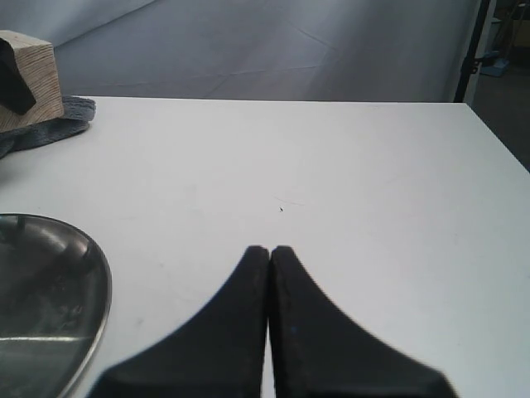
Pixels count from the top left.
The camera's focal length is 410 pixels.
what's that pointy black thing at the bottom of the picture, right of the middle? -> the robot's gripper
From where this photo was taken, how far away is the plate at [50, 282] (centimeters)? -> ~32.8 cm
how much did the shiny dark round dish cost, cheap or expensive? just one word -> unknown
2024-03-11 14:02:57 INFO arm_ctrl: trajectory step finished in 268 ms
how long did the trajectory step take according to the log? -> the trajectory step took 268 ms.
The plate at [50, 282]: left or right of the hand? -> Left
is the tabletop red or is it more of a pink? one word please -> white
